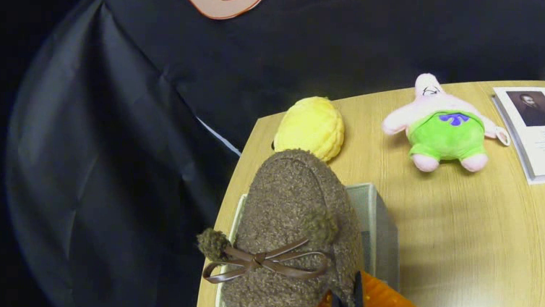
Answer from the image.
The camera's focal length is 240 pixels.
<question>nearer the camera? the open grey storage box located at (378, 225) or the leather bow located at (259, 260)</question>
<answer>the leather bow</answer>
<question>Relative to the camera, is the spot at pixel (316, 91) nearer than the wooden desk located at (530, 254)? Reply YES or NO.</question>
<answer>NO</answer>
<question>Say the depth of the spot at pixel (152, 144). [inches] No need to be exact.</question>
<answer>34 inches</answer>
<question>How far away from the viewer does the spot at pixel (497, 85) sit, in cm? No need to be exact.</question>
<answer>38 centimeters</answer>
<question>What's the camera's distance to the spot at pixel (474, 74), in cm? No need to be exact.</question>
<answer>44 centimeters</answer>
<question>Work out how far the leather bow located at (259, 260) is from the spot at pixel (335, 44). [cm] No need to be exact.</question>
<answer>64 centimeters</answer>
